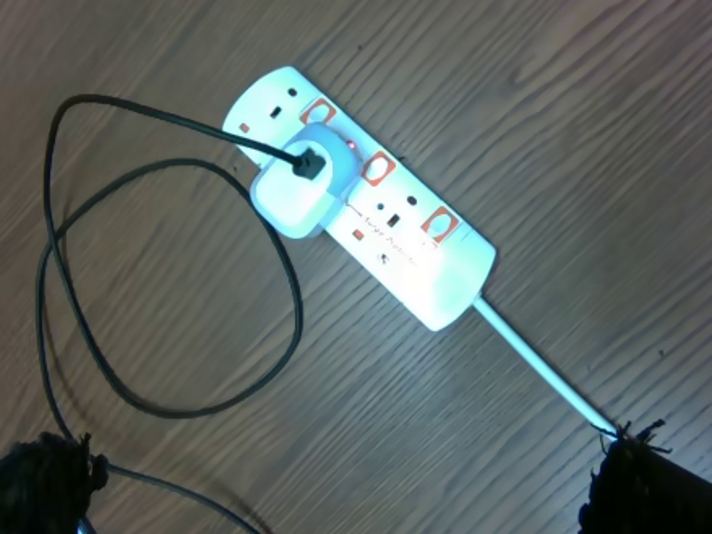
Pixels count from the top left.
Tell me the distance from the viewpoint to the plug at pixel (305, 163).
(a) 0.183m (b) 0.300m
(b) 0.300m
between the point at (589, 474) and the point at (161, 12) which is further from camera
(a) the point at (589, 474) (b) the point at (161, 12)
(b) the point at (161, 12)
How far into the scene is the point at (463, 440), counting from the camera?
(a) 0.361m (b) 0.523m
(a) 0.361m
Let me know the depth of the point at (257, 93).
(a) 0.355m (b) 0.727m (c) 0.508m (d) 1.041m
(a) 0.355m
